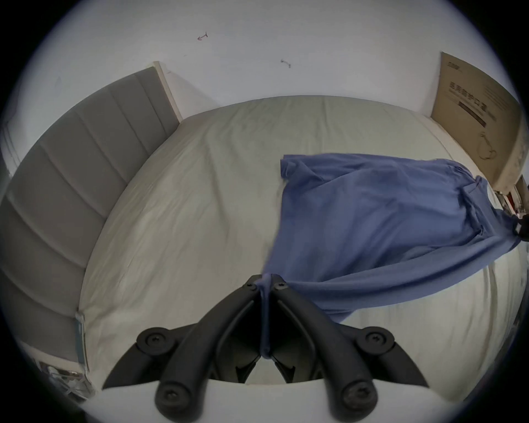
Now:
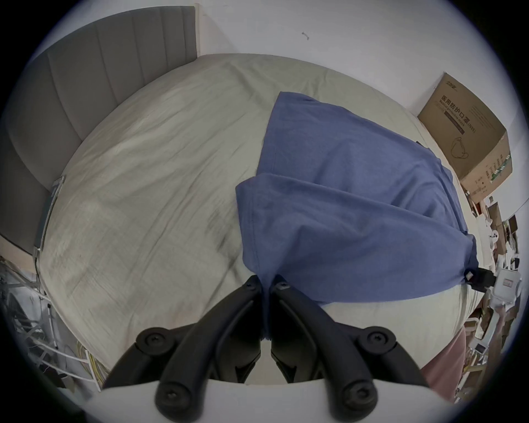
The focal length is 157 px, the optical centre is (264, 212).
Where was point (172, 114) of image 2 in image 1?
[147, 278]
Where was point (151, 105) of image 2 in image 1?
[128, 244]
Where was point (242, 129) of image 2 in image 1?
hidden
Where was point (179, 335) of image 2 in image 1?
on the gripper
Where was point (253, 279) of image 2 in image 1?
on the gripper
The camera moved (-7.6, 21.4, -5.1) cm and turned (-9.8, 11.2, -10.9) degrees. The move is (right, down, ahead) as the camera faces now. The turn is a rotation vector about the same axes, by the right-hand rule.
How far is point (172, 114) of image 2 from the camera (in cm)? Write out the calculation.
Same point in image 1: (147, 278)
Lens distortion: too large to triangulate
Depth: about 21.6 cm
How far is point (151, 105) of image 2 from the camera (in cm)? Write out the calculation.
Same point in image 1: (128, 244)
Lens distortion: too large to triangulate
Depth: about 23.6 cm
